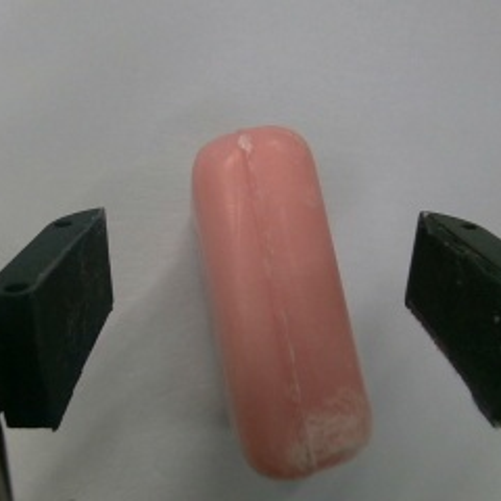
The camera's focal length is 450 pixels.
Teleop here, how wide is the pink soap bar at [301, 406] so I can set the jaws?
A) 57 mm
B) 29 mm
B
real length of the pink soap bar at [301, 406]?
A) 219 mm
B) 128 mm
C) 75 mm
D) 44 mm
C
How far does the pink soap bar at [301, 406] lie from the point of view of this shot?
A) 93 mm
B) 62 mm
A
